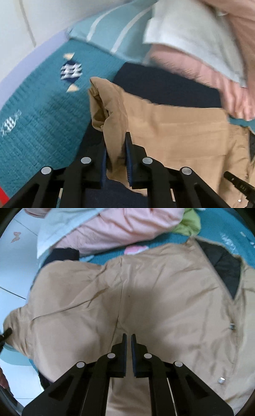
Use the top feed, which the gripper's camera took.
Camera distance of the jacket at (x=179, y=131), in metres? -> 0.191
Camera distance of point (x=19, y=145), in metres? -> 0.227
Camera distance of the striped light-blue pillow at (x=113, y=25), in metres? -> 0.362
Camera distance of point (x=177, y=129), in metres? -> 0.192
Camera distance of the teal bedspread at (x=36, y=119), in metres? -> 0.267
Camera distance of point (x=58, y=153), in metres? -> 0.241
